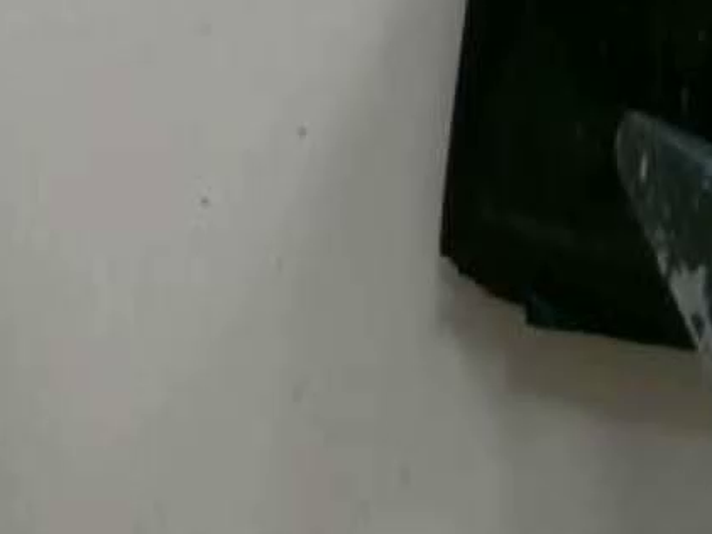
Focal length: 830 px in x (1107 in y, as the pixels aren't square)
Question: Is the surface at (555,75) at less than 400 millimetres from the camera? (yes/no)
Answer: no

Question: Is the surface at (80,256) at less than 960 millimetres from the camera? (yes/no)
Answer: yes

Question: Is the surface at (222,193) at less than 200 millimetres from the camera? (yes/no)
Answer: no

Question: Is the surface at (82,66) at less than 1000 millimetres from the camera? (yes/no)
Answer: yes

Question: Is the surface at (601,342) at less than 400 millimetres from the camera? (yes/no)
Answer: no

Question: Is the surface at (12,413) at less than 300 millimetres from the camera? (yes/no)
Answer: no

